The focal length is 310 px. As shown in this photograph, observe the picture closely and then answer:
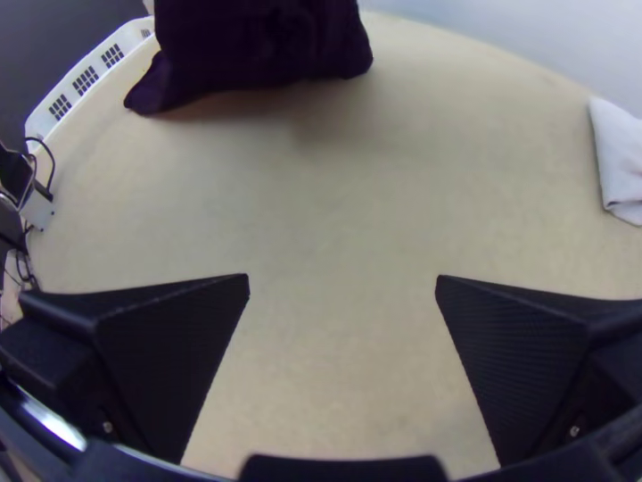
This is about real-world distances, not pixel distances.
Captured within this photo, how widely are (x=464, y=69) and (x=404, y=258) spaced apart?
310 millimetres

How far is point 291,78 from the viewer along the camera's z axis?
0.378 meters

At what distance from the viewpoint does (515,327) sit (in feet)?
0.200

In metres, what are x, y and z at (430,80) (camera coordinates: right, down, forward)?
(0.148, -0.216, 0.357)

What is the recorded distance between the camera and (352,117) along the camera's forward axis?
34.7 centimetres

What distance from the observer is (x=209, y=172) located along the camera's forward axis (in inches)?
13.73

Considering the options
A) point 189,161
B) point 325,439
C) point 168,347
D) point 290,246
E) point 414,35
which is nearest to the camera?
point 168,347

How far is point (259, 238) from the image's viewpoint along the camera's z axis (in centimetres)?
30.0

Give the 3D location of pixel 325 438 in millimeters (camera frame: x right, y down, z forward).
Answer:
(0, 164, 215)

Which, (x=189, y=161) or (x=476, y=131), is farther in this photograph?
(x=189, y=161)

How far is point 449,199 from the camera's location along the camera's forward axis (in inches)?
11.12

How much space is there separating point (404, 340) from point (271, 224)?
0.548ft

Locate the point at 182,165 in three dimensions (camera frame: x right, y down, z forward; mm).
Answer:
(-183, -93, 363)

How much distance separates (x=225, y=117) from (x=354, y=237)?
257mm

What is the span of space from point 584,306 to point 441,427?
0.212 metres

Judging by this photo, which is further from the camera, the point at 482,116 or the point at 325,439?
the point at 482,116

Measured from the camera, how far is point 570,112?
300 mm

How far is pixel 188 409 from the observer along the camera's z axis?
71mm

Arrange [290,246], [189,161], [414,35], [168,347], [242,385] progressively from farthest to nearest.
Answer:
[414,35] > [189,161] > [290,246] > [242,385] > [168,347]

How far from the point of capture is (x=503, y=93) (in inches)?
13.00

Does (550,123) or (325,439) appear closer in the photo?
(325,439)

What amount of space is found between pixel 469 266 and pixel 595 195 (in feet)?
0.651

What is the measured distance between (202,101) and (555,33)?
0.657 meters
